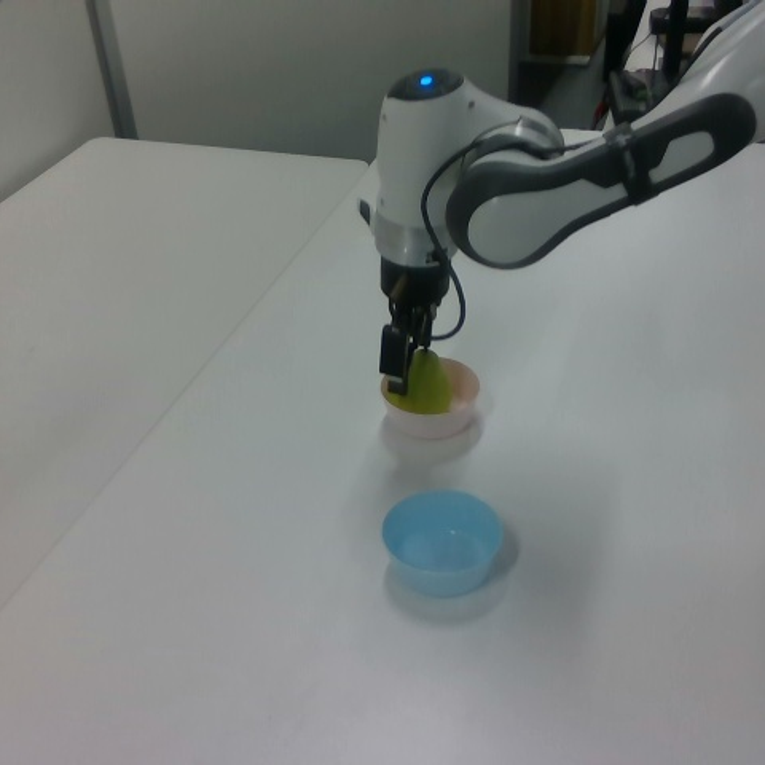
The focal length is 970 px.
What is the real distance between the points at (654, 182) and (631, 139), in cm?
4.2
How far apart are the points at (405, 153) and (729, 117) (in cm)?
27.6
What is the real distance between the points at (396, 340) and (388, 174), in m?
0.17
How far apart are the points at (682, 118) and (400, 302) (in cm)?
34.1
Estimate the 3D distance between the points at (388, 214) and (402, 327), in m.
0.13
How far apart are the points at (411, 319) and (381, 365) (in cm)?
5.8
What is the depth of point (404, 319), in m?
1.02
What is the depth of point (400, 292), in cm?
99.6
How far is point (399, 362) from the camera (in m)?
1.01
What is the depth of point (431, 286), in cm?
98.9
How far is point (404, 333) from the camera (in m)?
0.99
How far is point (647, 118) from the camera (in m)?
0.78
